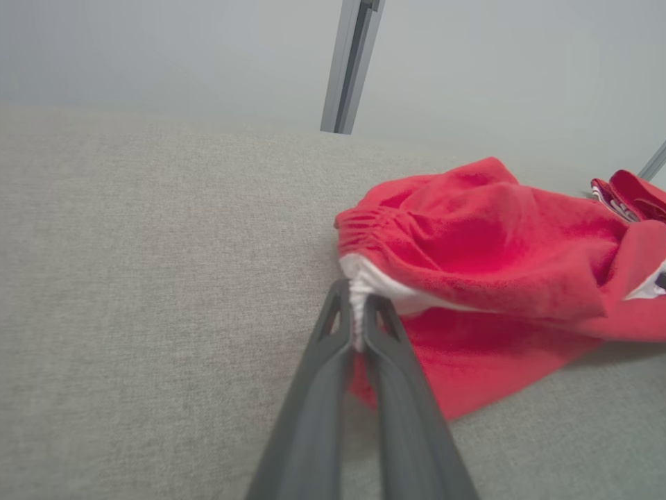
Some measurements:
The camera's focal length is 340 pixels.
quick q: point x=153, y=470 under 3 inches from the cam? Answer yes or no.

No

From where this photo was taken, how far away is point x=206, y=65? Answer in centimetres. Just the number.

57.5

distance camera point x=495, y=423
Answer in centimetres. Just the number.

15.3

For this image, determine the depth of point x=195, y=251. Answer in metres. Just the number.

0.195

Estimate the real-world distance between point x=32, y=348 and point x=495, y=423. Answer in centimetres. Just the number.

20.3

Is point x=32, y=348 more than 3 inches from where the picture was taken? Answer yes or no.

Yes

